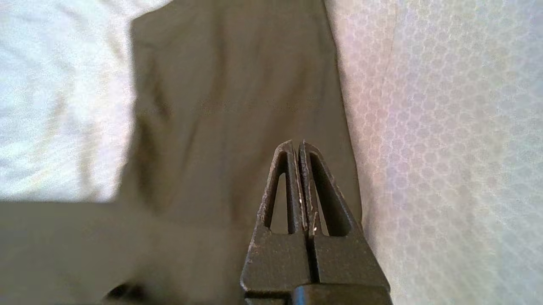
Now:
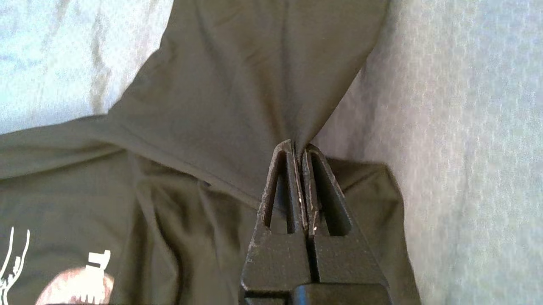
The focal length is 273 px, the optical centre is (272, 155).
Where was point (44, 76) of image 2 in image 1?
[34, 188]
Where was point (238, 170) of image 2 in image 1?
out of view
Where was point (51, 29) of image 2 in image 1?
[45, 138]
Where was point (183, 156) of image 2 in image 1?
out of view
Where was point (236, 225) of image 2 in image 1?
out of view
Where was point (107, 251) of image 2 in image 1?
out of view
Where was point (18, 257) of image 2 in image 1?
out of view
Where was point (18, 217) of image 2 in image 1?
out of view
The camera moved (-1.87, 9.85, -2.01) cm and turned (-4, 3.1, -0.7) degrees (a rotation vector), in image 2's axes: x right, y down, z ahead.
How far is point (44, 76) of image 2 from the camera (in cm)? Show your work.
Same point in image 1: (34, 188)
Lens distortion: small
With the camera's turn undone = (34, 188) rotated by (4, -3.1, 0.7) degrees = (8, 167)
Disparity in y = 167 - 76 = 91 px
Pixels from centre = 167 - 155 = 12 px
Depth = (focal length · move down - pixels from centre · move ahead) / disparity = (273 · 9.85 - 12 · (-2.01)) / 91 = (2689.05 - (-24.12)) / 91 = 2713.17 / 91 = 29.8 cm
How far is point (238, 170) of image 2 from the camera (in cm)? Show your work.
Same point in image 1: out of view, so can't triangulate
Estimated depth ≈ 17.1 cm
